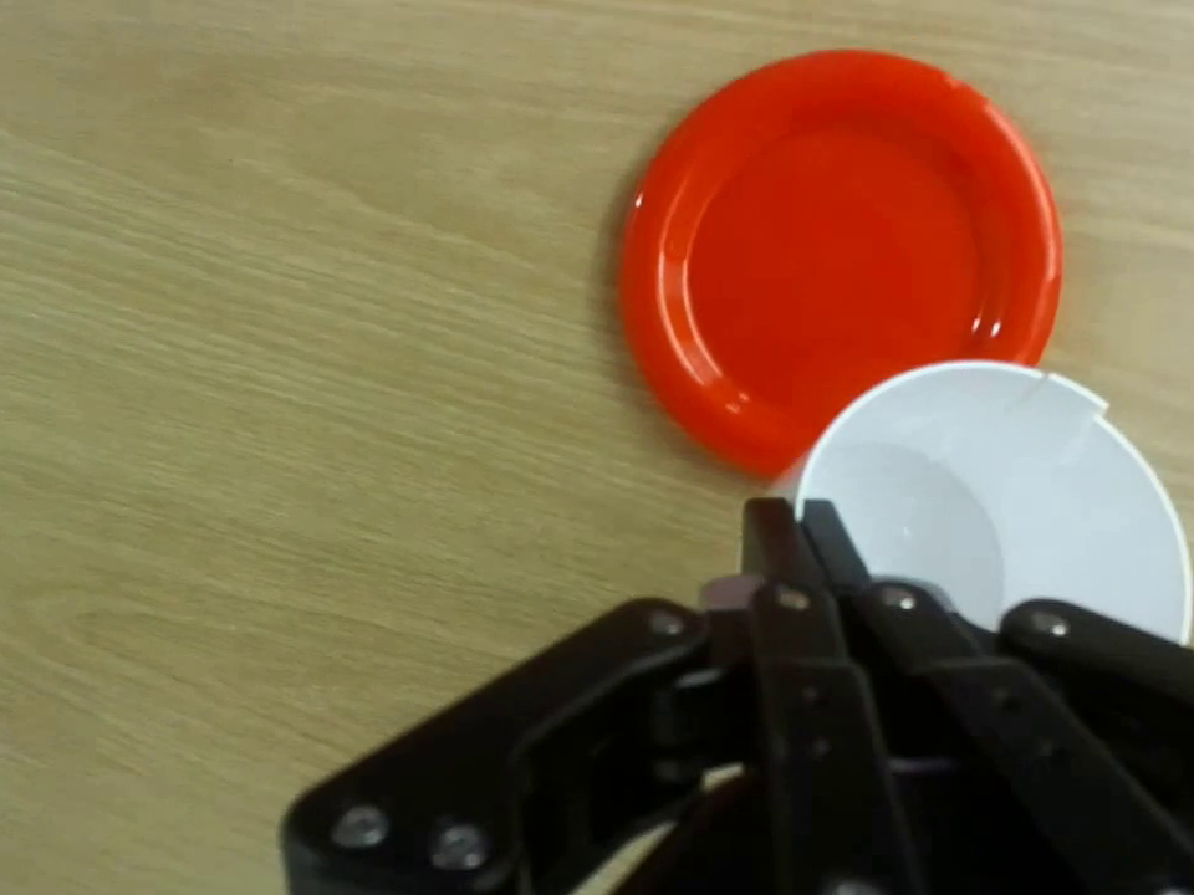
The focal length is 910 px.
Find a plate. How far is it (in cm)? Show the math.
Pixel: (832, 250)
Endpoints: (623, 336), (1033, 157)
Span in pixels = √((1033 − 623)² + (336 − 157)²) = 447 px
True span ≈ 13.7 cm
Depth = focal length × true span ÷ span in pixels = 910 × 13.7 ÷ 447 = 27.9 cm
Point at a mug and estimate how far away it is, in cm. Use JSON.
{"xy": [1061, 510], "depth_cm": 19.4}
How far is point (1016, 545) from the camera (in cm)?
20.3
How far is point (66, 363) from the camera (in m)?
0.348
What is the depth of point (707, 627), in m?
0.120
